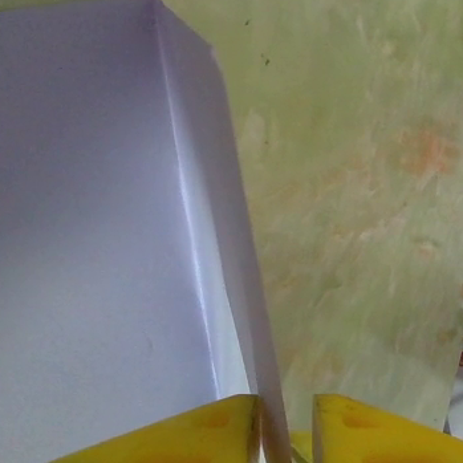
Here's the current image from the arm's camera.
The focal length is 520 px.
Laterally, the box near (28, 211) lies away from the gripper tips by 5.8 cm to the left.
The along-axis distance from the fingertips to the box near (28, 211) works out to 3.3 cm.
